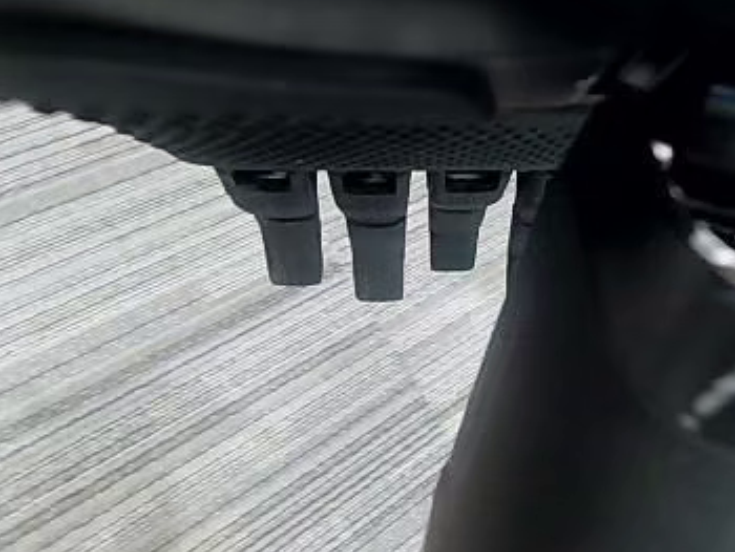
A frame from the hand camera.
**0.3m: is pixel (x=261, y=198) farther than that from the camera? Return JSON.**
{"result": false}

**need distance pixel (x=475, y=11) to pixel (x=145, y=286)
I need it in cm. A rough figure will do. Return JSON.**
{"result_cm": 58}

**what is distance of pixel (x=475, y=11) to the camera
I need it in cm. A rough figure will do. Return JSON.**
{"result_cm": 6}

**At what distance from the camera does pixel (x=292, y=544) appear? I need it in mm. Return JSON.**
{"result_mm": 576}

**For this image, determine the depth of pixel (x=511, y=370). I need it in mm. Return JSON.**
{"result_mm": 75}

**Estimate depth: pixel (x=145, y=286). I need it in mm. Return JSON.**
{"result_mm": 594}

